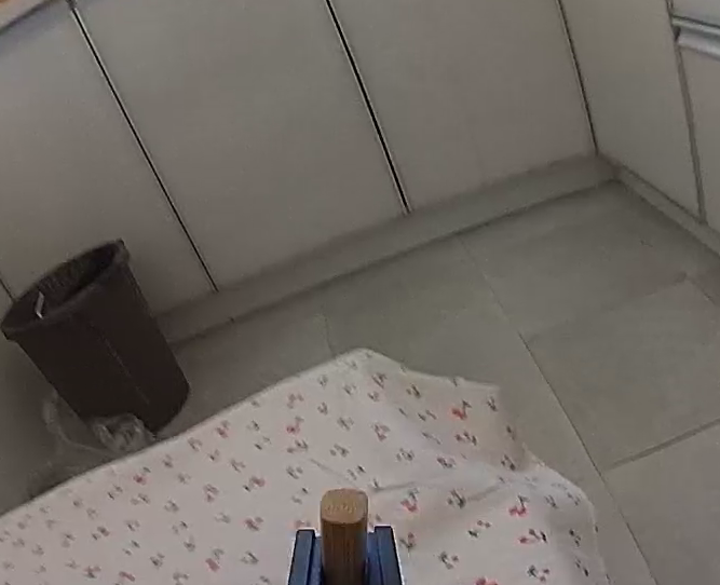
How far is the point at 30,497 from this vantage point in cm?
103.8

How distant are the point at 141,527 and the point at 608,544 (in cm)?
47.4

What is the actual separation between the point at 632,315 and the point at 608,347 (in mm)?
79

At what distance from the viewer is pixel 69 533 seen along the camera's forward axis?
1.746ft

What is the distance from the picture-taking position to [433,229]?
131.7cm

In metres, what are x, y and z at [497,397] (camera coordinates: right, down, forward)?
(0.120, 0.090, 0.566)

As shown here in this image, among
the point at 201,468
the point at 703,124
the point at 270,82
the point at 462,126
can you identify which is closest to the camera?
the point at 201,468

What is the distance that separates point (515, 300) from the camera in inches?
42.96

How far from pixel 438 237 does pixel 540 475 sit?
869 mm

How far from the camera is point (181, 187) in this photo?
119.8 cm

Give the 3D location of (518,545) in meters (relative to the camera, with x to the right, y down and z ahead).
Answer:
(0.100, 0.155, 0.384)

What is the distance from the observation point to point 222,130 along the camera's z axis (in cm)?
116.1

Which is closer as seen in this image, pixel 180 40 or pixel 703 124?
pixel 703 124

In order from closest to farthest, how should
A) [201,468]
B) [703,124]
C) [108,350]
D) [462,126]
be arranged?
1. [201,468]
2. [703,124]
3. [108,350]
4. [462,126]

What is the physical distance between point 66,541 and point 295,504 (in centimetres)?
23.4

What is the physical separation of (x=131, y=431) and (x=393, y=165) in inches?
26.35

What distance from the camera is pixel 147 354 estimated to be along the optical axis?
3.595 feet

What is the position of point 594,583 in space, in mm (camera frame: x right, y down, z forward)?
(149, 178, 369)

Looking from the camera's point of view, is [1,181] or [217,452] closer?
[217,452]

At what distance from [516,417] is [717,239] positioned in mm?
466

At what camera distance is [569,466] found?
752 mm

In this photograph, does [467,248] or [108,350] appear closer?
[108,350]

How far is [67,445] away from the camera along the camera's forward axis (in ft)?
3.513
